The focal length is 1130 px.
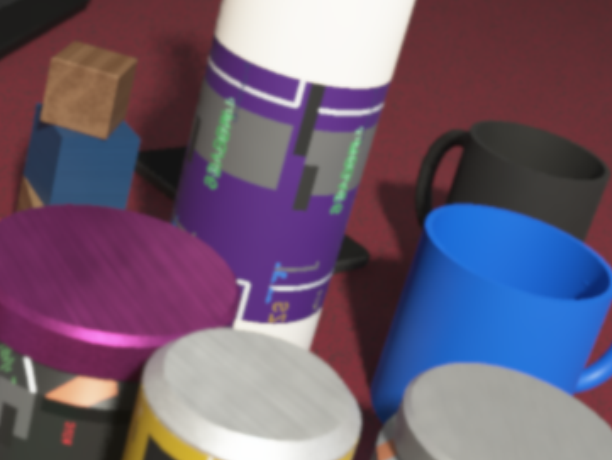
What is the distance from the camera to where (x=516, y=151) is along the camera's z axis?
625 mm

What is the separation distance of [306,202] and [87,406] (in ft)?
0.57

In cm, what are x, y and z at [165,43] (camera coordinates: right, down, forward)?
(-11.7, -15.5, 92.5)

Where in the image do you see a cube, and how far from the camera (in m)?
[80,165], 0.515 m

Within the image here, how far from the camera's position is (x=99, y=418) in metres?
0.31

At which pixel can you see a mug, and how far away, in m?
(499, 314), 0.462 m

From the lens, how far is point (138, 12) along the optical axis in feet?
3.23

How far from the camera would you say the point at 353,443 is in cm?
26.3

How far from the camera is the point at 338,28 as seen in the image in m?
0.42

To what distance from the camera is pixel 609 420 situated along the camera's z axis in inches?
22.28

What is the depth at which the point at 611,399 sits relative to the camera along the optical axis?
23.01 inches

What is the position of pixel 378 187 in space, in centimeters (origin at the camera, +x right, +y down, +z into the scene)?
(4.9, -2.9, 76.1)

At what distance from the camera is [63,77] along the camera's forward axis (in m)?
0.50
